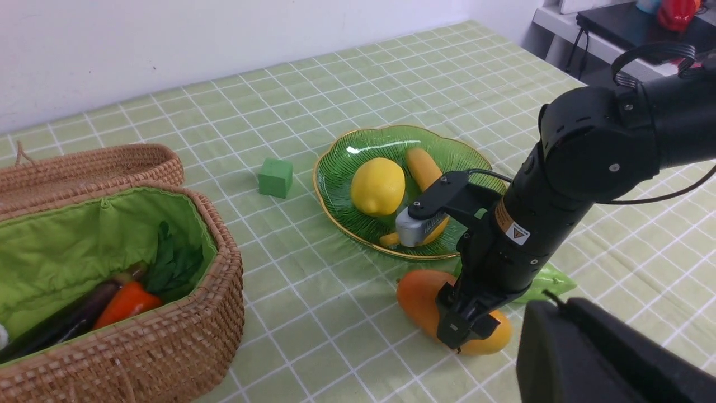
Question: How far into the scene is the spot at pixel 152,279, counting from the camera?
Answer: That's 0.48 meters.

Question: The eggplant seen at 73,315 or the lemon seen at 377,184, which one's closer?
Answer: Closer: the eggplant

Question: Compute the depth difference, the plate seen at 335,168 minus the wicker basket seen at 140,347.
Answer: By about 0.31 meters.

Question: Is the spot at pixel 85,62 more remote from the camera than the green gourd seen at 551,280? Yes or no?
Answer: yes

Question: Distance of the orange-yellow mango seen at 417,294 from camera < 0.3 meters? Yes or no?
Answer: no

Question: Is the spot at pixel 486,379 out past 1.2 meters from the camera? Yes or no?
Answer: no

